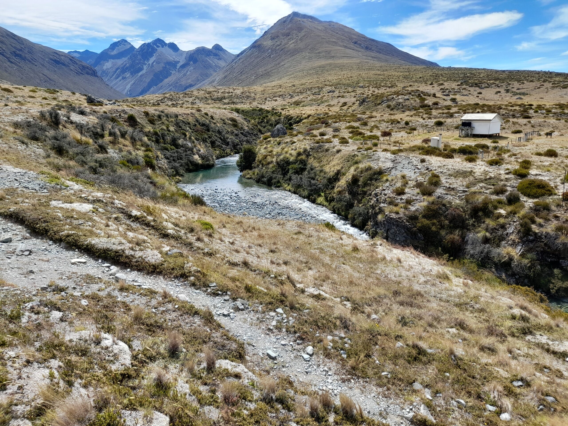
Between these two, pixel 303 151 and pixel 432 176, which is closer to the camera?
pixel 432 176

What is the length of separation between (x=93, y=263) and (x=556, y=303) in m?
23.0

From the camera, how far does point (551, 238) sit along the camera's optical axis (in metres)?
17.0

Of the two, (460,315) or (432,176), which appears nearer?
(460,315)

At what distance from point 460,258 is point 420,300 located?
9.22 metres

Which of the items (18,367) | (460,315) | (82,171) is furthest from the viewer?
(82,171)

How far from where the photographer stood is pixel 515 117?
49062 millimetres

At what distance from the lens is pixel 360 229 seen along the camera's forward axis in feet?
87.4

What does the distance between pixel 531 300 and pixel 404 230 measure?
9.05 m

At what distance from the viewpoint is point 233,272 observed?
1205 cm

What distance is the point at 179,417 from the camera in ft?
15.9

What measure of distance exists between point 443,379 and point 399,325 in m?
2.53

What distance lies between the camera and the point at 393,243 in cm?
2264

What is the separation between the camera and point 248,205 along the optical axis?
32.0 m

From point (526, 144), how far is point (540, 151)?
15.9ft

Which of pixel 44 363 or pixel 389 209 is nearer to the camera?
pixel 44 363

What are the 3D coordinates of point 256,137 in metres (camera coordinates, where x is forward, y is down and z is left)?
(76.12, -20.81, 7.69)

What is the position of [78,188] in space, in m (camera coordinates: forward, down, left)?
(15.54, -1.40, 11.57)

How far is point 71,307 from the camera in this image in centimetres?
696

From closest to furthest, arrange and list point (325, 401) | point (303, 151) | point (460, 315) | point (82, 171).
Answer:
point (325, 401)
point (460, 315)
point (82, 171)
point (303, 151)

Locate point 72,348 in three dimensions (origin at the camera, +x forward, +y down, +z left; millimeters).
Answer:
(5598, 2742, 4302)

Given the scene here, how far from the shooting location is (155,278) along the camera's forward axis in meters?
9.86

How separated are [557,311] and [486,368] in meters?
8.65
